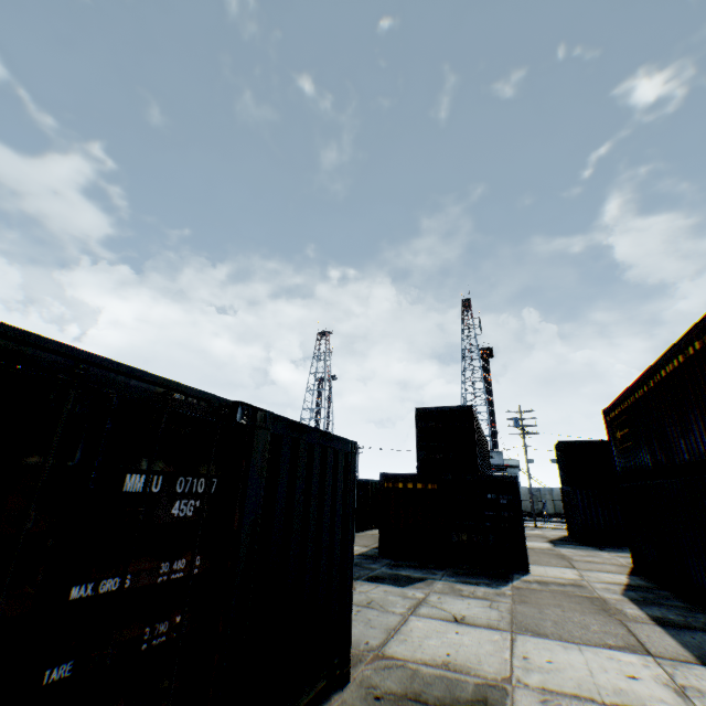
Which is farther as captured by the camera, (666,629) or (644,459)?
(644,459)

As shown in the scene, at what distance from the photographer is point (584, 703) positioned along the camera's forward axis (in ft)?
14.0

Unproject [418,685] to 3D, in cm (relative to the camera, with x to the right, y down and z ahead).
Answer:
(84, 424, 450)

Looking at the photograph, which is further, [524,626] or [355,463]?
[524,626]

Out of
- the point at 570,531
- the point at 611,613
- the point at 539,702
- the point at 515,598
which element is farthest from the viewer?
the point at 570,531

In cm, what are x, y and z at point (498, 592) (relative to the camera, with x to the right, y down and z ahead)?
(368, 609, 896)

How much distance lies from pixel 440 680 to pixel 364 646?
1.36 metres

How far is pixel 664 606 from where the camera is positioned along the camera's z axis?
8.39 meters

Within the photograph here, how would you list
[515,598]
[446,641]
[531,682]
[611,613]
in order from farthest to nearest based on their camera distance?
1. [515,598]
2. [611,613]
3. [446,641]
4. [531,682]

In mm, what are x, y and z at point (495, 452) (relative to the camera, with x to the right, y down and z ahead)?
(19779, 13822, 48875)

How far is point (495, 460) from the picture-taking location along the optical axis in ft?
159

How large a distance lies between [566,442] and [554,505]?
22.8 metres

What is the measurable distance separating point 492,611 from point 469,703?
3.93 m

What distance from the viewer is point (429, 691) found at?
439 centimetres

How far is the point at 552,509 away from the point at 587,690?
44.3 m

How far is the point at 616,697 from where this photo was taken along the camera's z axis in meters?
4.41

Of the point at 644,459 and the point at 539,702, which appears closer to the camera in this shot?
the point at 539,702

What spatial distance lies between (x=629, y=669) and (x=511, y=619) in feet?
7.23

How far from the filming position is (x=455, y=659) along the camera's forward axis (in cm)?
527

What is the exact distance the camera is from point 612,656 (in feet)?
18.2

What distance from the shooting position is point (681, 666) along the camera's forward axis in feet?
17.4

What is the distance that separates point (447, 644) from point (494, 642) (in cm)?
86

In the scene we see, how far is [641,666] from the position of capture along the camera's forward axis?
526cm
